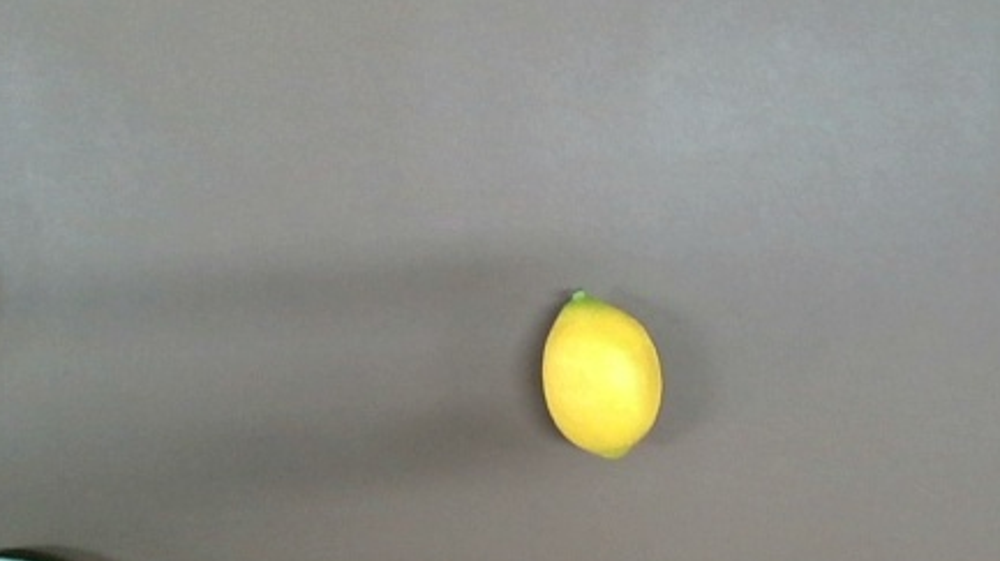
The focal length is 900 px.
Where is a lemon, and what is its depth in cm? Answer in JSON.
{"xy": [603, 368], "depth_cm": 46.6}
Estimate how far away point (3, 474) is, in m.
0.533
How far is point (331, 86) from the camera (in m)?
0.492
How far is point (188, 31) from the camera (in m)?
0.487
